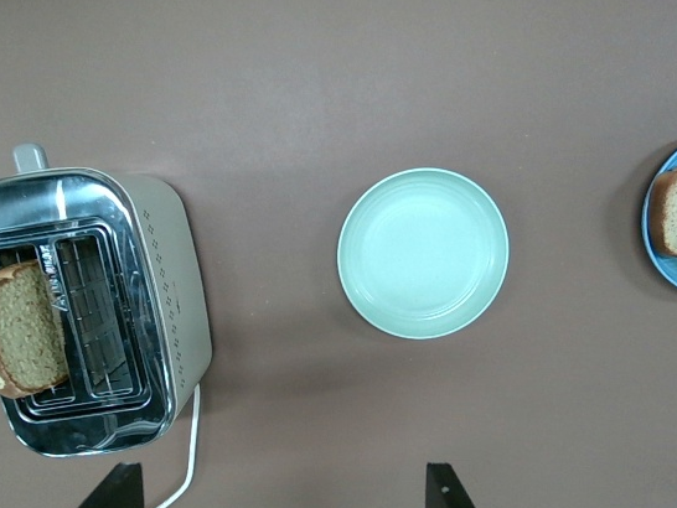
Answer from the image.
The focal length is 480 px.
Which vertical direction in the image should the gripper move in to avoid contact with the toaster?
down
Would the blue plate at <424, 237> be to the left of the fingers in this picture? Return a boolean.
false
camera fixed. does the toaster move left or right to get centred horizontally?
right
